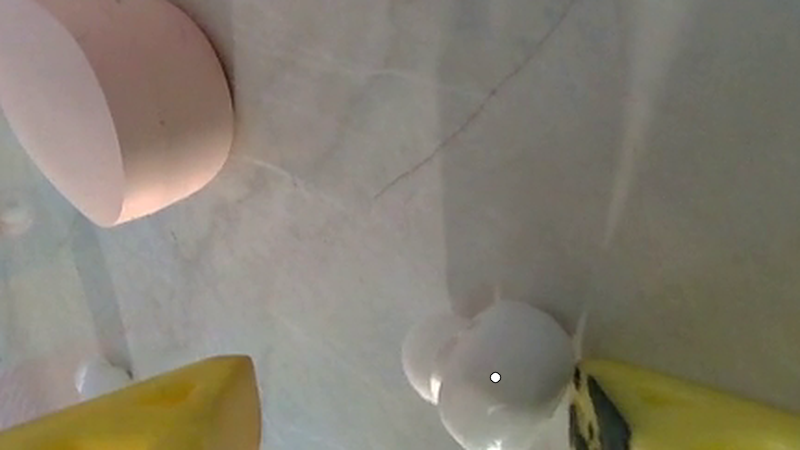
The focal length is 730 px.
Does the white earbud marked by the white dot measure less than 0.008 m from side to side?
No.
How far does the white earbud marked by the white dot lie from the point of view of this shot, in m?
0.087
